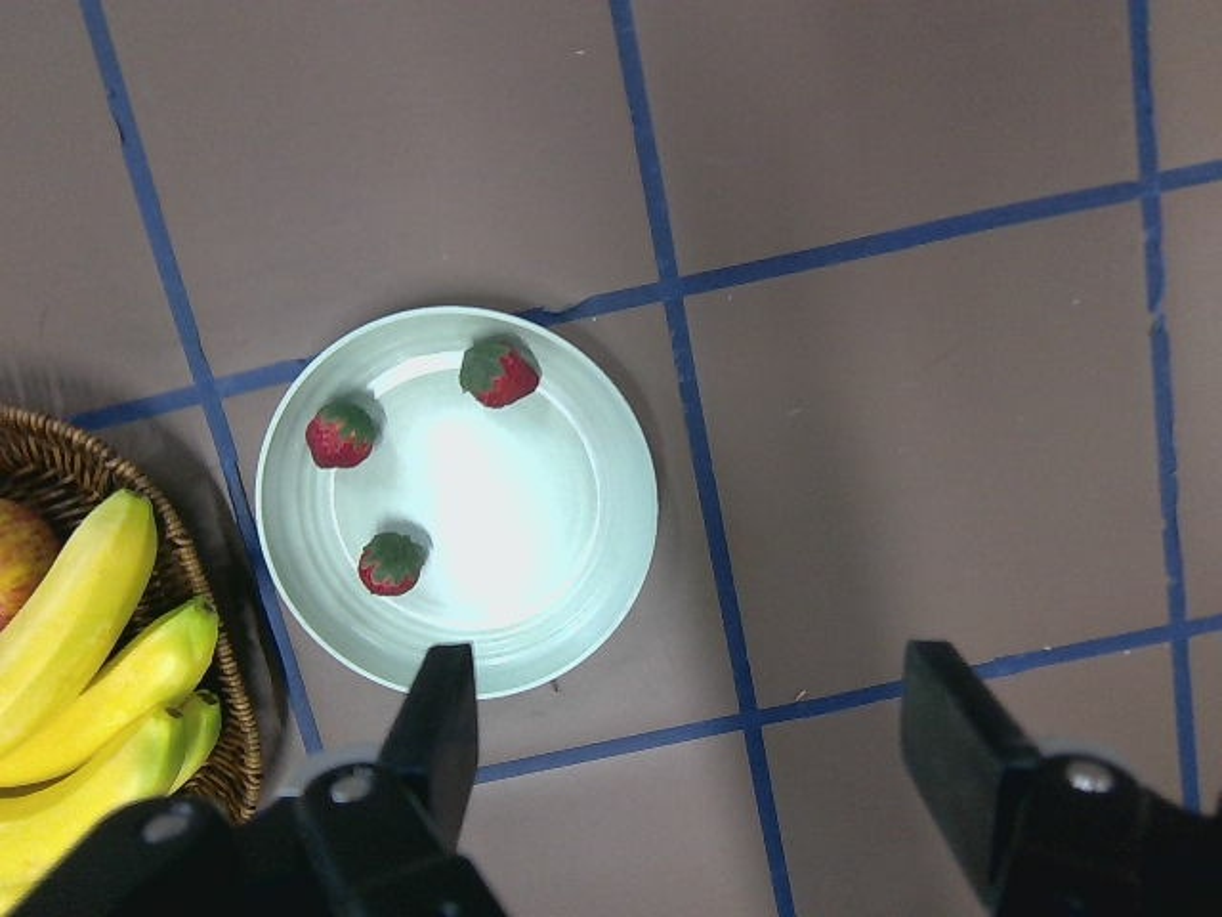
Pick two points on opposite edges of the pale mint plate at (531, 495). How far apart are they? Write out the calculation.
Physical size ≈ 19.6 cm
Edge pixels: (256, 482), (656, 518)
Size in pixels = √((656 - 256)² + (518 - 482)²) = 402 px
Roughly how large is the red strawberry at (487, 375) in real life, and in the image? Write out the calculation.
Physical size ≈ 3.8 cm
Edge pixels: (462, 388), (531, 354)
Size in pixels = √((531 - 462)² + (388 - 354)²) = 77 px
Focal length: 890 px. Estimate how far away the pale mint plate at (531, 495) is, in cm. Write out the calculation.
Depth = focal length × physical size / size in pixels = 890 × 19.6 / 402 = 43.4 cm
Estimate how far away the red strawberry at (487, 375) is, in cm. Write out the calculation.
Depth = focal length × physical size / size in pixels = 890 × 3.8 / 77 = 43.9 cm
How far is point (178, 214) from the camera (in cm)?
43.0
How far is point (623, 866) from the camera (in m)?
0.510
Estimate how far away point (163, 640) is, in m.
0.410
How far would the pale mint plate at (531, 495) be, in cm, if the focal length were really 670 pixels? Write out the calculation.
Depth = focal length × physical size / size in pixels = 670 × 19.6 / 402 = 32.7 cm
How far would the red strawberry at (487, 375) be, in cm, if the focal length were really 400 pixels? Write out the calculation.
Depth = focal length × physical size / size in pixels = 400 × 3.8 / 77 = 19.7 cm
